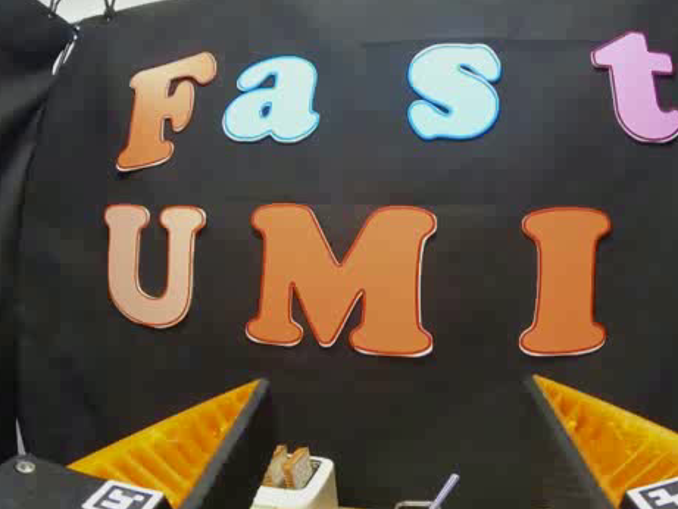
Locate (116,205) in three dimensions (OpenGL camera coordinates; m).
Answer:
(-0.523, 0.114, -1.044)

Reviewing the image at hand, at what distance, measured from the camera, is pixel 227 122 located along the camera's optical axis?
0.983 m

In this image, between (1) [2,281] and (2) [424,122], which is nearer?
(2) [424,122]

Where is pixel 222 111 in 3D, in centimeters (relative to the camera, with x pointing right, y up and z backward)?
(-26.4, 35.3, -100.3)

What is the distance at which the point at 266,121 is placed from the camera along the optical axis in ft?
3.120

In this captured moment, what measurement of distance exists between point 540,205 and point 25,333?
1.261 metres

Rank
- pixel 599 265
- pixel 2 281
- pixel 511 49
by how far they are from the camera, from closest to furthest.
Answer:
pixel 599 265 < pixel 511 49 < pixel 2 281

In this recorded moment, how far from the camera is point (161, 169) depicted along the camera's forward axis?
1.022 m

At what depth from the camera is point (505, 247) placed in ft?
2.542

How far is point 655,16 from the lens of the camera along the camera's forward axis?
0.788m

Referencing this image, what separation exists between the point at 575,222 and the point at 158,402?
0.915 metres

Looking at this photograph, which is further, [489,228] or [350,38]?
[350,38]

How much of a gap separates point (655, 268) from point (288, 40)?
944 millimetres

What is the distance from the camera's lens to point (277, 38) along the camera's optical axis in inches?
39.87

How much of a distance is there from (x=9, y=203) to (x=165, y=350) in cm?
66.6

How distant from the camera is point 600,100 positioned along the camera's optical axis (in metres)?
0.782

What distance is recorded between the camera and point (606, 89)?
30.84 inches

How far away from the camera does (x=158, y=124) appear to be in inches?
41.56

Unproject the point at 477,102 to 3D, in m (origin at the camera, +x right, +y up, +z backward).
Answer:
(0.257, 0.326, -0.837)

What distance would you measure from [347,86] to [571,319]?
66.6cm

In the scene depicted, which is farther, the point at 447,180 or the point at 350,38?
the point at 350,38

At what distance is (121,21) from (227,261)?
1000 millimetres

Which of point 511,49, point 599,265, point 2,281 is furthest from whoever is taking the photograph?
point 2,281
